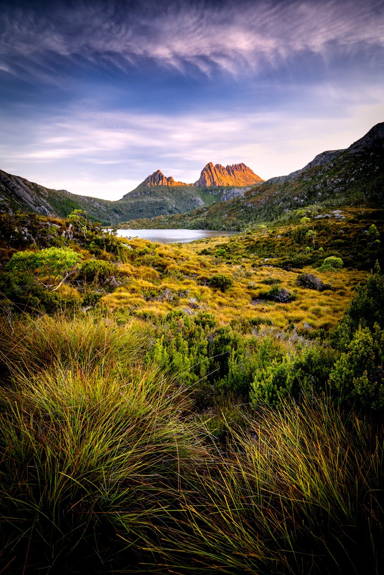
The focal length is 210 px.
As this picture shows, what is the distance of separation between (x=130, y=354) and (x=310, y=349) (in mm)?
2773

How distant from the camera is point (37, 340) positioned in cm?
286

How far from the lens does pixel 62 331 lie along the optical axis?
3.08 metres

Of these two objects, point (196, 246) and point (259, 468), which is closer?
point (259, 468)

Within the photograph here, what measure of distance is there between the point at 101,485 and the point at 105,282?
10.3m

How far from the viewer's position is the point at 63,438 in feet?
5.03

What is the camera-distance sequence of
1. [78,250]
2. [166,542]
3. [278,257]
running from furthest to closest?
1. [278,257]
2. [78,250]
3. [166,542]

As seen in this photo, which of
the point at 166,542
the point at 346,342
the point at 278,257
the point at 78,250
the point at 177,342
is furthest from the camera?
the point at 278,257

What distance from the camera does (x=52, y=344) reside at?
2.84m

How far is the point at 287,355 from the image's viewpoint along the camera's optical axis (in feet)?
10.4

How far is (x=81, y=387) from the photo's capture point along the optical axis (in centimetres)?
197

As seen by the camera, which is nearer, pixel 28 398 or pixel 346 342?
pixel 28 398

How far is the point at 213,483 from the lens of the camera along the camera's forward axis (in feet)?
5.12

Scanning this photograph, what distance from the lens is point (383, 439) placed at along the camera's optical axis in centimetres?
152

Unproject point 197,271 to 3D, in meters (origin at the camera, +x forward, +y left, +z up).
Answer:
(15.78, -0.45, 1.21)

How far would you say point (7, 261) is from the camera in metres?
8.89

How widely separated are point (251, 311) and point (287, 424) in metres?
7.86

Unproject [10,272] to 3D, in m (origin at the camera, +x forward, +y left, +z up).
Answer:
(7.00, 6.12, 0.50)

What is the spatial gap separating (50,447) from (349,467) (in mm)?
2128

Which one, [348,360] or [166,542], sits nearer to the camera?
[166,542]

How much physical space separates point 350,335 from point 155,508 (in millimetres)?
3775

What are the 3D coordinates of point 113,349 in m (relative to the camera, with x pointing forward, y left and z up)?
(3.07, 1.16, -0.92)

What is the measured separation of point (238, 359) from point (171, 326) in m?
1.61
